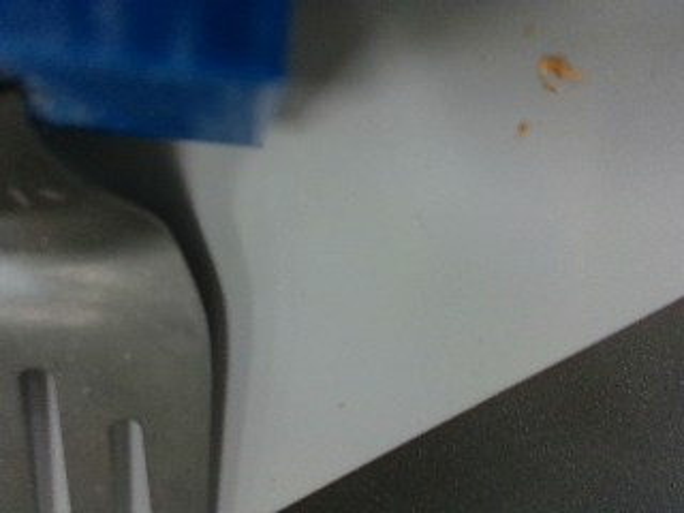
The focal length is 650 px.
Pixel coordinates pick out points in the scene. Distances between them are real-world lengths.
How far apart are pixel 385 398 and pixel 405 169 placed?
0.035m

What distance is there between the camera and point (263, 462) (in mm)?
99

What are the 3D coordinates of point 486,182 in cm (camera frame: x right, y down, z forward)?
(1.7, -0.9, 8.5)

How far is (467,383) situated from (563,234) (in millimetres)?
26

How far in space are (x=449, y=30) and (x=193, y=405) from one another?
5.7 cm

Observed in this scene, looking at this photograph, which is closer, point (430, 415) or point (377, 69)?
point (377, 69)

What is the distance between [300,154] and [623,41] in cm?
4.2

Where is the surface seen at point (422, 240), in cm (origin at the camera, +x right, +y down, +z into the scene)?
(0.9, -0.2, 8.7)

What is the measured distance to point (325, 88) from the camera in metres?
0.077

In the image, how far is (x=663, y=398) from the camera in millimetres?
279

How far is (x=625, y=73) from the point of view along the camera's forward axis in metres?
0.082

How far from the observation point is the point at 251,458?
0.098m

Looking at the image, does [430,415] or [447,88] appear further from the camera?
[430,415]

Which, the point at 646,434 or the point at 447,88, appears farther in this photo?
the point at 646,434

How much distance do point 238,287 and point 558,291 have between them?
0.148 feet

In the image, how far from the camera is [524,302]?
3.68 inches

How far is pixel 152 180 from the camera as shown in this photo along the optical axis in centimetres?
7.7

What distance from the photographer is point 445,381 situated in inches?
3.83

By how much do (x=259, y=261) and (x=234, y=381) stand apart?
0.059 feet

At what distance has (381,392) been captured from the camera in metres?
0.096

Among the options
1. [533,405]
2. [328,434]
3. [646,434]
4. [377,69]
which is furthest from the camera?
[533,405]

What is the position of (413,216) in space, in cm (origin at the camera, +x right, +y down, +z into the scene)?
(0.8, -0.5, 8.5)

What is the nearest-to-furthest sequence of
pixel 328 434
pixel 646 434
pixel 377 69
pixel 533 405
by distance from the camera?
pixel 377 69, pixel 328 434, pixel 646 434, pixel 533 405
